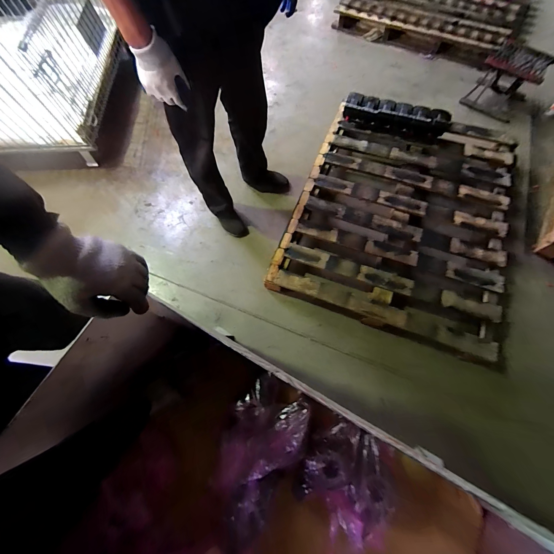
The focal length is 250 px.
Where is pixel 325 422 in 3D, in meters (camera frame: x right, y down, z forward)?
(0.128, 0.383, 0.661)

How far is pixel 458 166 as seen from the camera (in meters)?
1.20

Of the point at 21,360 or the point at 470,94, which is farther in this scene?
the point at 470,94

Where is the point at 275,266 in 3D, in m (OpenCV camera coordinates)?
(-0.005, -0.044, 1.074)

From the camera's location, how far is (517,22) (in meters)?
1.61

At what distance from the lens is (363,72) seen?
160.7 cm

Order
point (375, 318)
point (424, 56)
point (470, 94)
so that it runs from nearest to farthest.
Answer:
point (375, 318), point (470, 94), point (424, 56)

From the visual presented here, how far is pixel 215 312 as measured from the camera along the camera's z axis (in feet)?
3.63

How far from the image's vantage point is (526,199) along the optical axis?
4.090 feet

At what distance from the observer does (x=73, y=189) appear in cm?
136.6

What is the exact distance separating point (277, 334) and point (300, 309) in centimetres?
14.5

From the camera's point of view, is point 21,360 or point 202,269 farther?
point 202,269

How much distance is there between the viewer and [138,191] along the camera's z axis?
1.36 meters

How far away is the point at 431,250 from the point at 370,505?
0.92 metres

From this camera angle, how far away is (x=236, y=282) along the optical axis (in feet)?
3.87

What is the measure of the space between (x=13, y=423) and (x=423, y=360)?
1.12 meters

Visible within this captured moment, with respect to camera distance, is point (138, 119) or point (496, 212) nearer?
point (496, 212)

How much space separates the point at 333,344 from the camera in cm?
102.9

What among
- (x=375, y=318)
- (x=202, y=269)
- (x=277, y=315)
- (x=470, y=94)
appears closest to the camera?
(x=375, y=318)

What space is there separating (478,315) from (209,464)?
1.03 meters

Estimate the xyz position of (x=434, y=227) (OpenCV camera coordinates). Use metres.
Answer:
(0.722, -0.226, 1.154)

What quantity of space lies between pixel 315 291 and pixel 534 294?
2.833ft

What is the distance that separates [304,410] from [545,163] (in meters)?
1.72
